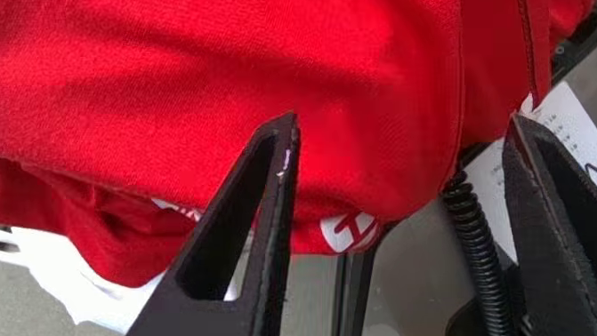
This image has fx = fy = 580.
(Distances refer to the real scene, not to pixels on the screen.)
Prompt: Kindly provide the distance between pixel (458,216) and pixel (129,242).
Response: 194 millimeters

Prompt: Which has the larger depth value, pixel (13,224) or pixel (473,273)?
Response: pixel (473,273)

Prompt: Which would the camera see as farther away: pixel (458,216) or pixel (320,180)?
Response: pixel (458,216)

